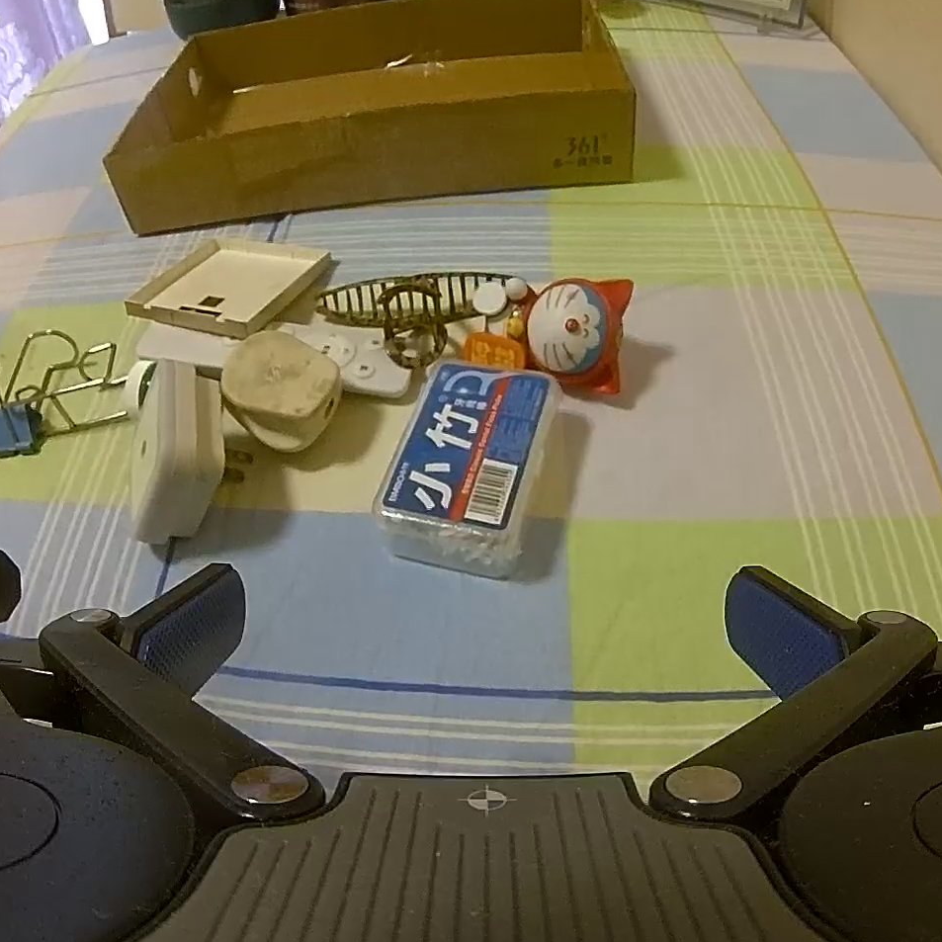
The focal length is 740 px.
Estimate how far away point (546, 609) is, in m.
0.269
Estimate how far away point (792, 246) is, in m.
0.397
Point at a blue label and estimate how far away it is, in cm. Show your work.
Location: (468, 444)
Edge pixels: (412, 426), (527, 461)
Apparent span = √((527 − 412)² + (461 − 426)²) = 120 px
Real span ≈ 4.8 cm
Distance = focal length × real span ÷ apparent span = 740 × 4.8 ÷ 120 = 29.6 cm
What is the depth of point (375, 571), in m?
0.286
